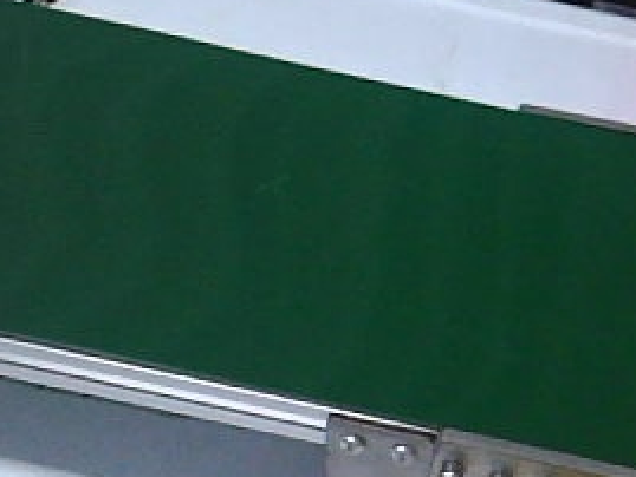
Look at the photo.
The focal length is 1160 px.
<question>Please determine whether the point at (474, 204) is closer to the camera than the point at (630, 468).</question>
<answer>Nope.</answer>
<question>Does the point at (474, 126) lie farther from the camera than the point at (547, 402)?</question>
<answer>Yep.</answer>
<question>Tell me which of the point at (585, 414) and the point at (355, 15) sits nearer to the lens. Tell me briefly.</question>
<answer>The point at (585, 414), I think.</answer>
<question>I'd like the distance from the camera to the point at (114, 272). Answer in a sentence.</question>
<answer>It's about 376 mm away.</answer>
